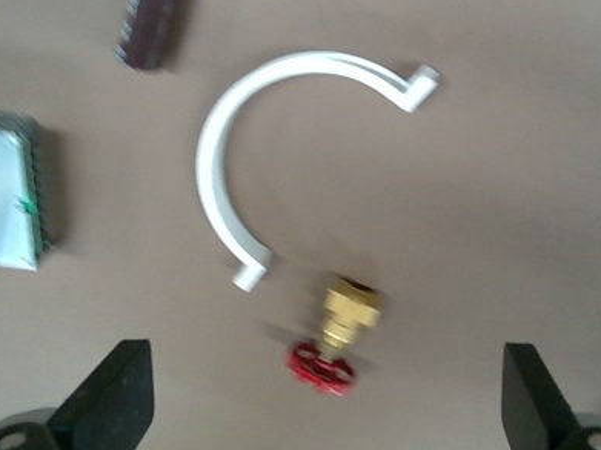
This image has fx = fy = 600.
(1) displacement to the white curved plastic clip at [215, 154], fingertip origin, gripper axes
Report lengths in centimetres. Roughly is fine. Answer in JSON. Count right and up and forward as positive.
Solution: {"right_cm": -9, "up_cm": 4, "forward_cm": 23}
